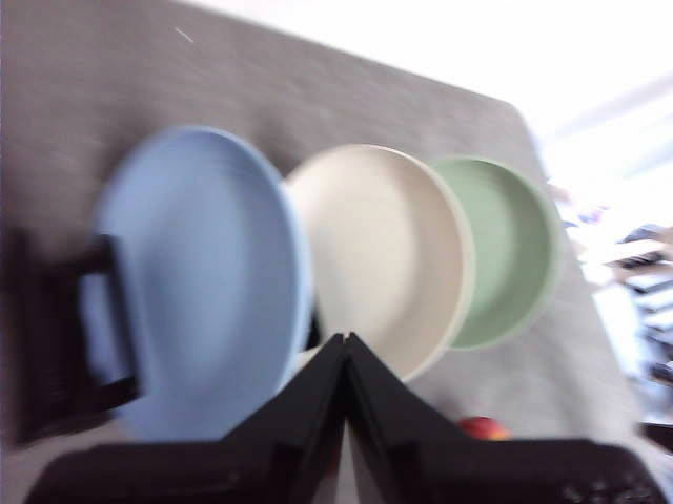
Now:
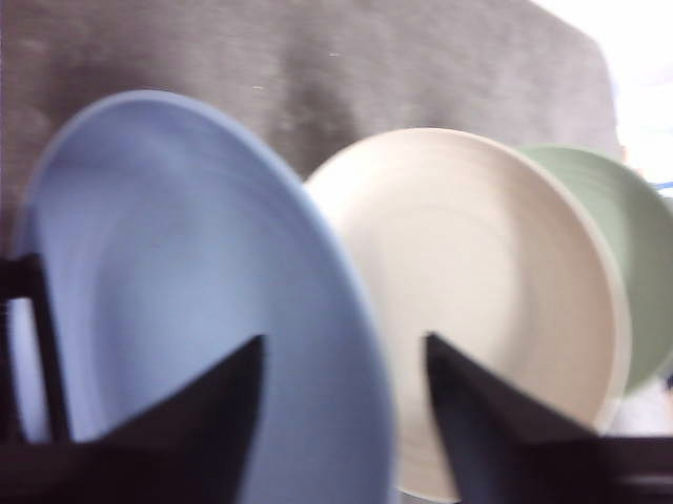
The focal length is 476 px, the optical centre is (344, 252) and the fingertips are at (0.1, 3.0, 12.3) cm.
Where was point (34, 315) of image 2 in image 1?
[109, 283]
